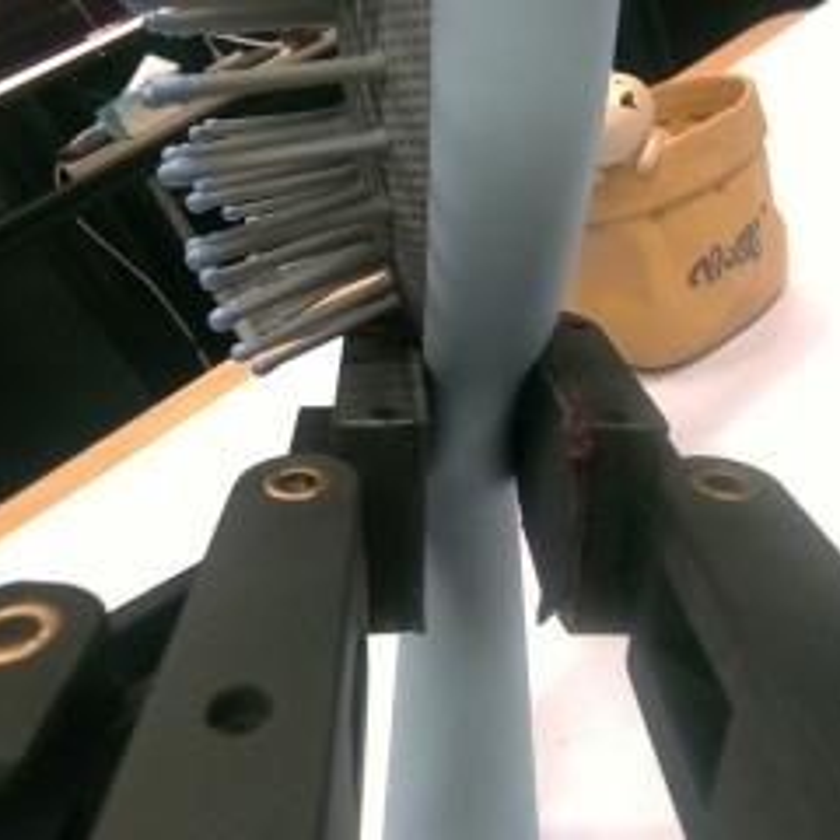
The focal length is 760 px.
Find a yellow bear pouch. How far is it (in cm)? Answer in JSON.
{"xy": [680, 264], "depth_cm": 25.0}
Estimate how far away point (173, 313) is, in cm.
162.0
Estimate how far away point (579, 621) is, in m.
0.090
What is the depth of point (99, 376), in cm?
156.7
